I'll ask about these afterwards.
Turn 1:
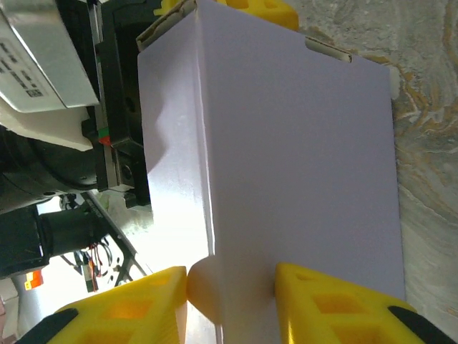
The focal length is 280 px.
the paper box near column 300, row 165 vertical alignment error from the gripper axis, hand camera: 27 mm up.
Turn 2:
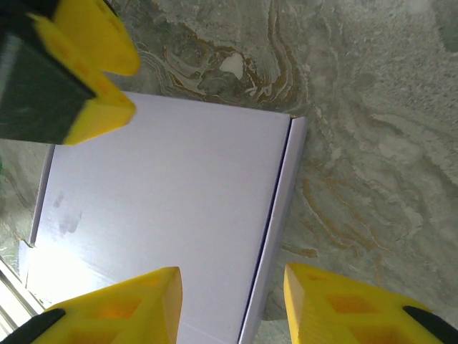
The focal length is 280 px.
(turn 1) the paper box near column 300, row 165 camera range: 110 mm.
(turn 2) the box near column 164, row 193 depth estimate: 191 mm.
